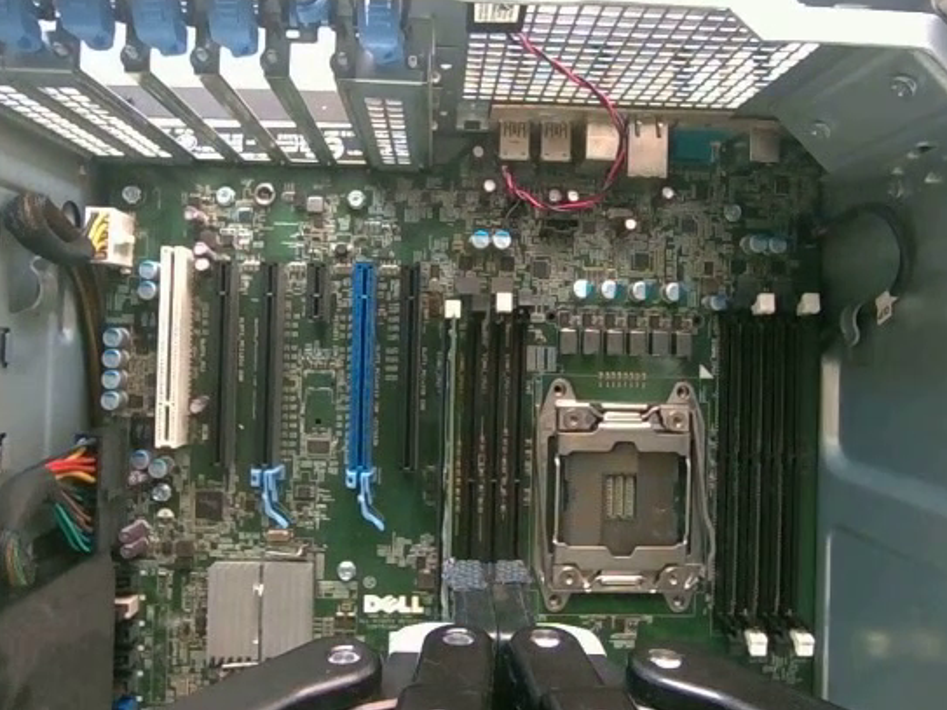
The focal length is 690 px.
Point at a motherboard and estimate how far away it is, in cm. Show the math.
Position in the image: (408, 396)
Opposite edges: (128, 427), (815, 404)
Span in pixels = √((815 − 128)² + (427 − 404)²) = 687 px
Real span ≈ 31.2 cm
Depth = focal length × real span / span in pixels = 690 × 31.2 / 687 = 31.3 cm
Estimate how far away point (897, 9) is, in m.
0.182
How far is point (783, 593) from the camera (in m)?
0.308
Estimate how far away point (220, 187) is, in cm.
31.0
